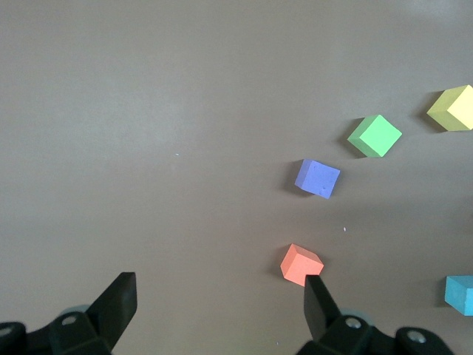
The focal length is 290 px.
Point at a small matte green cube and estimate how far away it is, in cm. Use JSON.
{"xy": [375, 136], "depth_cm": 55.1}
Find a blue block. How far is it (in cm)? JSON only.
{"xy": [318, 177], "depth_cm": 55.7}
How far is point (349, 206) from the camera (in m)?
0.629
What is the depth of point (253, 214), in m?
0.630
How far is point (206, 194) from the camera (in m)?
0.624
